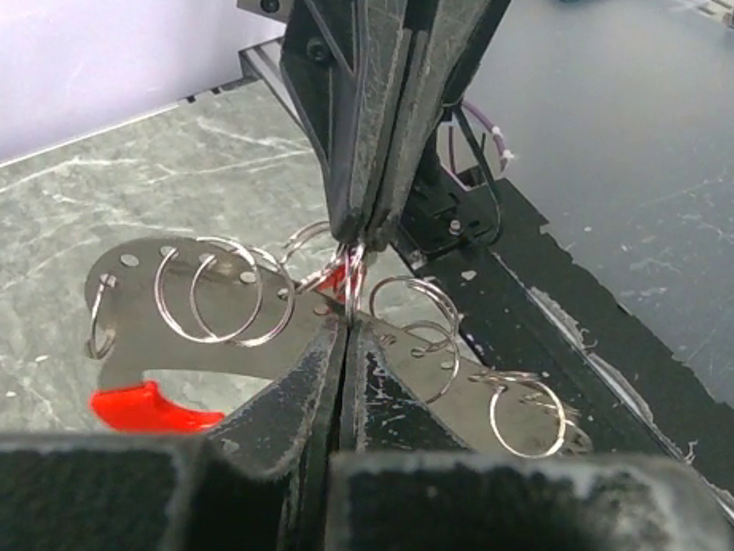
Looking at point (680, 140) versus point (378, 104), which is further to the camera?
point (680, 140)

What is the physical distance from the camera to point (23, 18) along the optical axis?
1.955ft

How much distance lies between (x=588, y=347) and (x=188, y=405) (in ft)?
0.917

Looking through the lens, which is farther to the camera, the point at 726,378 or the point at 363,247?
the point at 726,378

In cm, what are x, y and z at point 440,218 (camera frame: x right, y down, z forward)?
(6.1, -4.7, 51.6)

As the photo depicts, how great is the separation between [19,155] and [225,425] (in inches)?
26.71

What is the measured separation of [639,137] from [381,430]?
1.911ft

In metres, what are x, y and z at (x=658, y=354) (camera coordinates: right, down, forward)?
(0.202, 0.054, 0.428)

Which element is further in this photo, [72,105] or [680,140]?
[72,105]

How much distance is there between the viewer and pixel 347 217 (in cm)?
13.9

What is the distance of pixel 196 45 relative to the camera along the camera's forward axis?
69.5 centimetres

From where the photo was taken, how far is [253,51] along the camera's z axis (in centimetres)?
72.5

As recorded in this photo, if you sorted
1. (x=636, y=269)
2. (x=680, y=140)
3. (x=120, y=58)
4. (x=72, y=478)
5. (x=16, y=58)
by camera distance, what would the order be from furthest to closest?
(x=120, y=58) → (x=16, y=58) → (x=680, y=140) → (x=636, y=269) → (x=72, y=478)

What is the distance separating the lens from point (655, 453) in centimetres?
38.7

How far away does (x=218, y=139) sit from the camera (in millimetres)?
624

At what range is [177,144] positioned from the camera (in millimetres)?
625

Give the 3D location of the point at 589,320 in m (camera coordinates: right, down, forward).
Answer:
(0.162, 0.033, 0.450)

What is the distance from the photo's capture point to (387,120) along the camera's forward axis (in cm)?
13.8

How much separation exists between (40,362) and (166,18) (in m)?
0.393

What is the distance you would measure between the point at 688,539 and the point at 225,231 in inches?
20.82

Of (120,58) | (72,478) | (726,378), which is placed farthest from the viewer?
(120,58)

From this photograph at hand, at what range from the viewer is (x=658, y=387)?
0.412 meters

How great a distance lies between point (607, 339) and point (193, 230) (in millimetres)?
348
